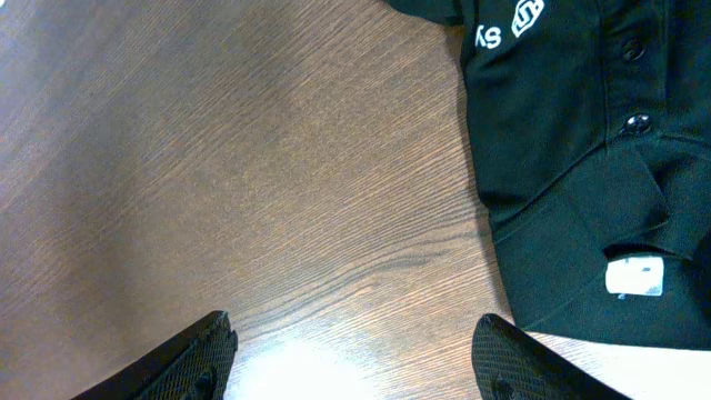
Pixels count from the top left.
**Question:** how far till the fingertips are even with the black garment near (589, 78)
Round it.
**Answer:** 6 inches

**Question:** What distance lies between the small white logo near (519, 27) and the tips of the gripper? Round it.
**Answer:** 8 inches

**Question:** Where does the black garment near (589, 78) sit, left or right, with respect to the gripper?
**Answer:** right

